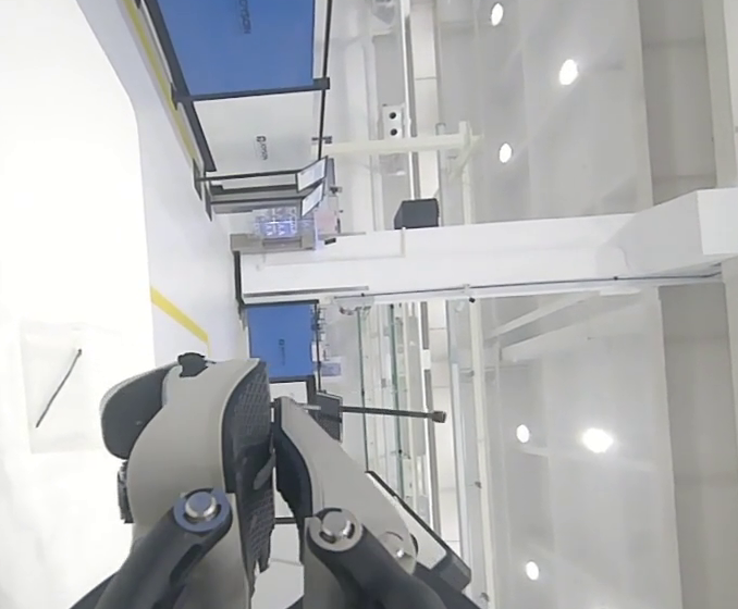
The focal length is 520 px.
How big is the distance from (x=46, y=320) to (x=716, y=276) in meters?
3.98

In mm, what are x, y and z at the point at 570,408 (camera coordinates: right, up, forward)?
(1635, -887, 4372)

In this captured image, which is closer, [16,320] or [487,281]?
[16,320]

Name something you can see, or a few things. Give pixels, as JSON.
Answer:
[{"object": "clear bag", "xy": [44, 346]}]

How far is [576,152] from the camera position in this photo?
4352mm

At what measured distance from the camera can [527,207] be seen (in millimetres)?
4829

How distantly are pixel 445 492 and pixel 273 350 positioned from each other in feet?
8.41

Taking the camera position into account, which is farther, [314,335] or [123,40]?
[314,335]

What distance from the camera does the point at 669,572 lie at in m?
3.38

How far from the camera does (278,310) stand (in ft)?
14.22

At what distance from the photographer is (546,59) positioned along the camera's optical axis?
4.70 meters

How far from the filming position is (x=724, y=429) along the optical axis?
3.37m

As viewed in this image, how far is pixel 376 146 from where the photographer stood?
4975 mm

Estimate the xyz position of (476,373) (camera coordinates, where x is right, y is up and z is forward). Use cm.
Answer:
(106.4, -72.8, 525.0)

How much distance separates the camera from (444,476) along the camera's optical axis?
535.5 cm

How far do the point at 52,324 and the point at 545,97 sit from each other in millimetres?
4906

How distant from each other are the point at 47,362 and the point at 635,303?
13.626 ft

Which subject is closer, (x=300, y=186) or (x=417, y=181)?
(x=300, y=186)
